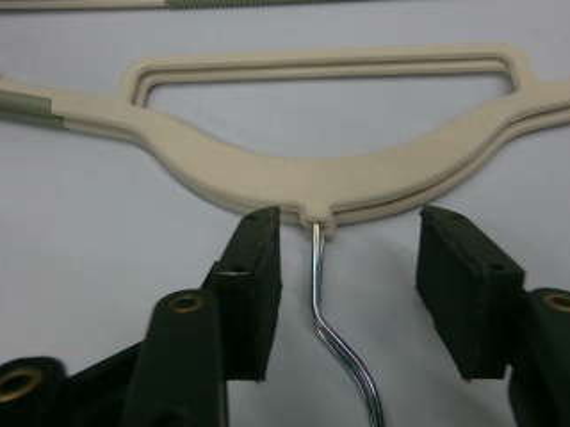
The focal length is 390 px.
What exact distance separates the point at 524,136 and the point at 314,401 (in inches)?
4.40

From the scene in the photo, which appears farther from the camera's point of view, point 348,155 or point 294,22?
point 294,22

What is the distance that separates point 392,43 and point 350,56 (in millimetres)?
20

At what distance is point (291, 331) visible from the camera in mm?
110

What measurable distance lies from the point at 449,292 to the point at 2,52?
0.709 feet

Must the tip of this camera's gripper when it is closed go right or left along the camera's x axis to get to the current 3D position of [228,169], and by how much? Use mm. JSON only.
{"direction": "left", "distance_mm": 37}

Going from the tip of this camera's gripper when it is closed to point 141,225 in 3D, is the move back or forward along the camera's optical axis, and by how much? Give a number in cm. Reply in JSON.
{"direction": "forward", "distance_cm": 2.3}

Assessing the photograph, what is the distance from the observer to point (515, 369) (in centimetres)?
6.6

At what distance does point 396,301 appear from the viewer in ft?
0.359

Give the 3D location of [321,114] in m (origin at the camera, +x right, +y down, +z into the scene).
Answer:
(0.014, -0.037, 0.146)

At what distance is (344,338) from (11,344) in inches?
3.86

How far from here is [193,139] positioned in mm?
140

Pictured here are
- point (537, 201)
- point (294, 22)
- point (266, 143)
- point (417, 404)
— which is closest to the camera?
point (417, 404)

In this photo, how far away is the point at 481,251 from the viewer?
0.071 meters

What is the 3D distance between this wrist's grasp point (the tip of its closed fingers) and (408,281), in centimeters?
2.3

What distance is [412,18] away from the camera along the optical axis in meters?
0.163

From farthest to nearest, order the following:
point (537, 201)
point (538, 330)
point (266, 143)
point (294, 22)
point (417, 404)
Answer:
point (294, 22) > point (266, 143) > point (537, 201) > point (417, 404) > point (538, 330)

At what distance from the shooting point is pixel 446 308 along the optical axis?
0.258 feet

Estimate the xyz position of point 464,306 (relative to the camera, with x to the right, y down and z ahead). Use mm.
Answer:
(34, 18, 71)

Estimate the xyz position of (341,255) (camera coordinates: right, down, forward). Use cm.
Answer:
(1.7, 1.3, 11.8)

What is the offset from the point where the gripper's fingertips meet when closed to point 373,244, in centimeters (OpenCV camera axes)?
(0.9, 0.3, 0.7)

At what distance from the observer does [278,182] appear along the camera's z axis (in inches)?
5.04

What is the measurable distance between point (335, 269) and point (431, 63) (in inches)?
3.67

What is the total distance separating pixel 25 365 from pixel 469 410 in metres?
0.095

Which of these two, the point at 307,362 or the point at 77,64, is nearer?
the point at 307,362

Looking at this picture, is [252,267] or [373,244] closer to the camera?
[252,267]

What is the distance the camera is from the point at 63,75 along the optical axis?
0.574 ft
